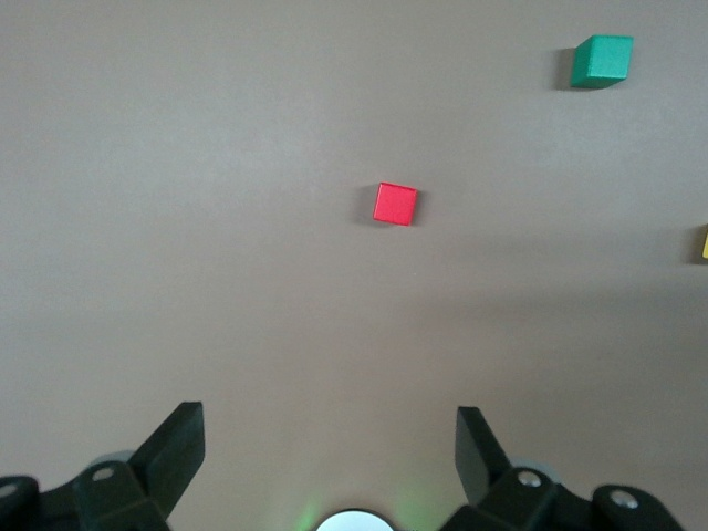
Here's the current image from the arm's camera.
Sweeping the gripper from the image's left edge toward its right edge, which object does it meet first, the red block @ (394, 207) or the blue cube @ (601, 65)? the red block
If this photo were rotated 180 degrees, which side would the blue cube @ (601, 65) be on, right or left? left
